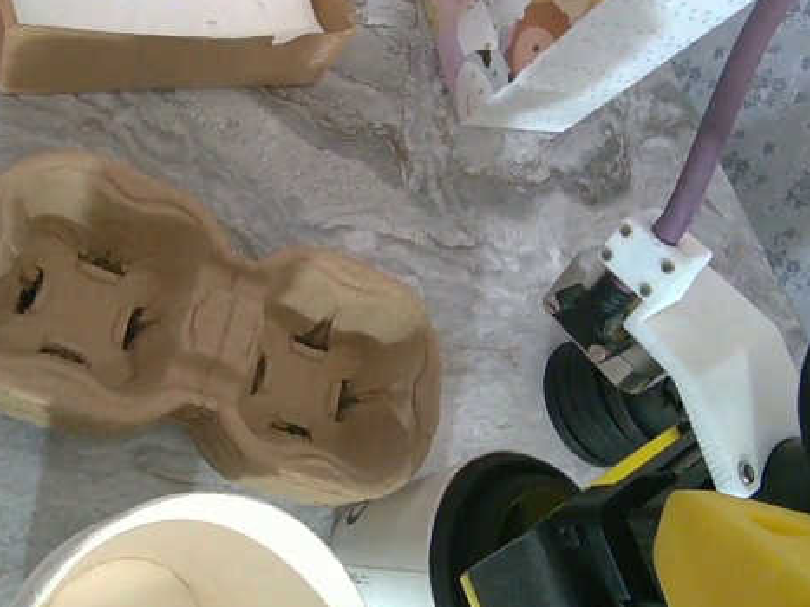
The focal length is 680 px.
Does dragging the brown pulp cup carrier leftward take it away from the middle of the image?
yes

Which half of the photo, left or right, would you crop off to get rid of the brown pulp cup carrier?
left

